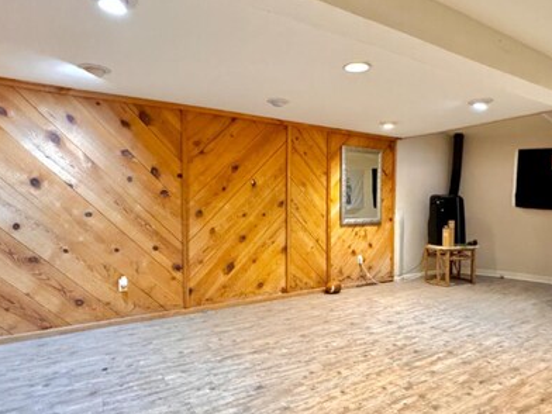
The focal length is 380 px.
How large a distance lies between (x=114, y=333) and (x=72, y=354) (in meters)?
0.46

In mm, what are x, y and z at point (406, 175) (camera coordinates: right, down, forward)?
(2012, -479, 5594)

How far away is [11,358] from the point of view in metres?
2.90

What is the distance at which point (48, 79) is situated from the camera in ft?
10.4

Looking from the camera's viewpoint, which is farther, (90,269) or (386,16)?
(90,269)

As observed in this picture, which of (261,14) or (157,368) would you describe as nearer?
(261,14)

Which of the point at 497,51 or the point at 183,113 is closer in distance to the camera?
the point at 497,51

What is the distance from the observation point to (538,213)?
5.29m

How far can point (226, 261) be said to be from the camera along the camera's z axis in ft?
13.7

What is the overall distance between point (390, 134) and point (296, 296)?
2588 millimetres

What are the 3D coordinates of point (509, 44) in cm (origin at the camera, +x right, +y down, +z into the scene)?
(135, -93, 208)

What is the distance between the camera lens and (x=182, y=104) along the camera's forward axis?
151 inches

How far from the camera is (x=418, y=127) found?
4.63m

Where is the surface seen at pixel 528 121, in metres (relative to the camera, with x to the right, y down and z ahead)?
(3.69, -1.23, 5.18)

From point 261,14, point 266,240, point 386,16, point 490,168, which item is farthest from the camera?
point 490,168

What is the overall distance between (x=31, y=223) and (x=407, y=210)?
15.3 feet

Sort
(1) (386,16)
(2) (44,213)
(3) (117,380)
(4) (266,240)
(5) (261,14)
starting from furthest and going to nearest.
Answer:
(4) (266,240)
(2) (44,213)
(3) (117,380)
(5) (261,14)
(1) (386,16)

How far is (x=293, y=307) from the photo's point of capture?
412 cm

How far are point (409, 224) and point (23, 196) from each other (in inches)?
188

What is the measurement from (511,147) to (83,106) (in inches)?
226

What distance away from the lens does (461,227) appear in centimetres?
553

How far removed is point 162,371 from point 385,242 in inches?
148

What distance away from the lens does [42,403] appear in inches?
88.8
